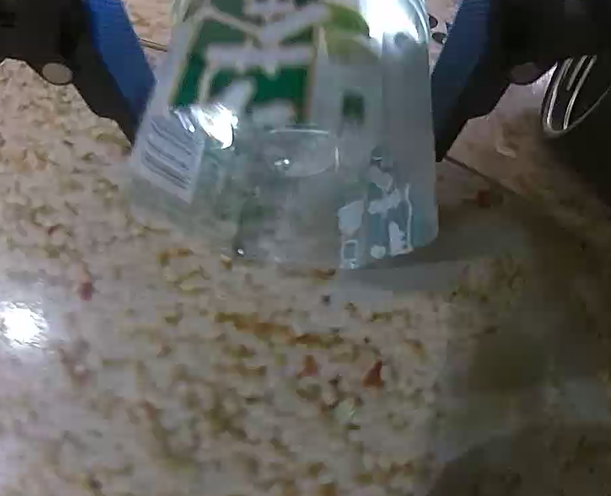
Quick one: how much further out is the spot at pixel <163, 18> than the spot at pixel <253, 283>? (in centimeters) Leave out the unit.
5.9
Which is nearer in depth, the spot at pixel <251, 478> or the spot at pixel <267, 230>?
spot at pixel <251, 478>
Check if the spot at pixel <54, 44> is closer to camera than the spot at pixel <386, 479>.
yep
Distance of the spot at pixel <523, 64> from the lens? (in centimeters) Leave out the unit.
7.3
